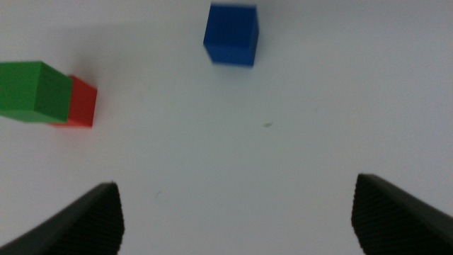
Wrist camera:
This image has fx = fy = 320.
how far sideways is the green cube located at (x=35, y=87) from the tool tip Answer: Roughly 7.3 in to the left.
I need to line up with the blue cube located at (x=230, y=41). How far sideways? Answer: Something like 0.1 in to the left.
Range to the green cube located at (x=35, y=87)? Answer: I'd say 11.9 in.
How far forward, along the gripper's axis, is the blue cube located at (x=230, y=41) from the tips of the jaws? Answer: Roughly 9.5 in ahead of the tips.
